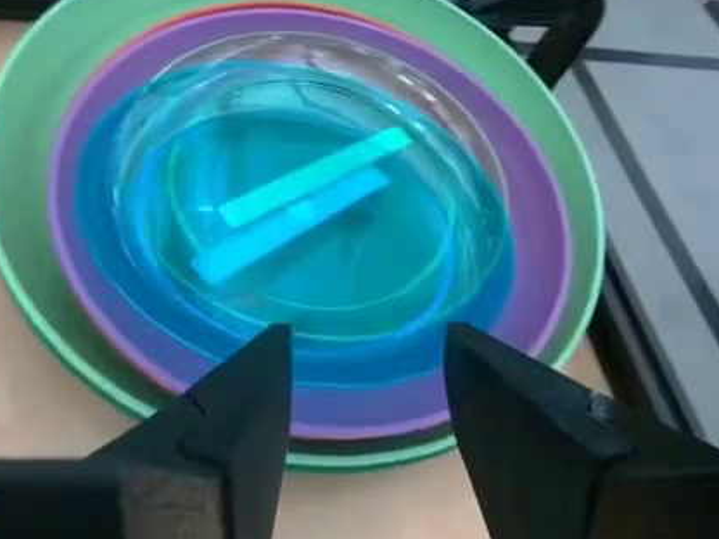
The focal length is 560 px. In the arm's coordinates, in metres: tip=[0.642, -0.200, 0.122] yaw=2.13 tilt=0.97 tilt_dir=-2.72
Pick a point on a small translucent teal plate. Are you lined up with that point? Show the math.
Small translucent teal plate: at (294, 220)
Going straight down, the gripper lands at: (300, 439)
Error right in the image ≈ -0.004 m
Error up in the image ≈ 0.083 m
Image right, in the arm's axes = (cos(yaw), sin(yaw)) = (cos(2.13), sin(2.13)) = (-0.531, 0.848)
Image up, in the arm's axes = (-sin(yaw), cos(yaw)) = (-0.848, -0.531)
Move = error right × image right + error up × image up = -0.004 × (-0.531, 0.848) + 0.083 × (-0.848, -0.531) = (-0.068, -0.047) m
New position = tip + move = (0.642, -0.200) + (-0.068, -0.047) = (0.574, -0.247) m
Length of the move = √((-0.068)² + (-0.047)²) = 0.083 m
Lined up (within 0.02 m)? 0.083 ≥ 0.02, so no
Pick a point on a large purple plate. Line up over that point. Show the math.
Large purple plate: at (76, 220)
Going straight down, the gripper lands at: (300, 439)
Error right in the image ≈ -0.078 m
Error up in the image ≈ 0.065 m
Image right, in the arm's axes = (cos(yaw), sin(yaw)) = (cos(2.13), sin(2.13)) = (-0.531, 0.848)
Image up, in the arm's axes = (-sin(yaw), cos(yaw)) = (-0.848, -0.531)
Move = error right × image right + error up × image up = -0.078 × (-0.531, 0.848) + 0.065 × (-0.848, -0.531) = (-0.014, -0.101) m
New position = tip + move = (0.642, -0.200) + (-0.014, -0.101) = (0.628, -0.301) m
Length of the move = √((-0.014)² + (-0.101)²) = 0.102 m
Lined up to begin with (within 0.02 m)? 0.102 ≥ 0.02, so no
